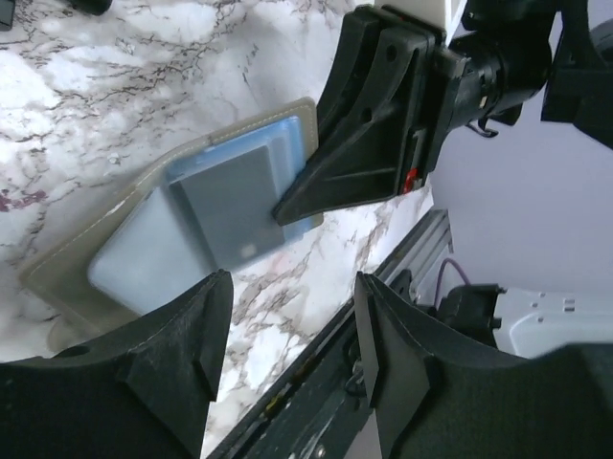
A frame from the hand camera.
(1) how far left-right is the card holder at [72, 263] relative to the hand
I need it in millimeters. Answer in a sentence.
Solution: The lateral shift required before the jaws line up with the card holder at [72, 263] is 92 mm to the left.
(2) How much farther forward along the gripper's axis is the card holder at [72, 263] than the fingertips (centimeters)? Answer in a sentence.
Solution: In the pointing direction, the distance still to close between the jaws and the card holder at [72, 263] is 0.9 cm.
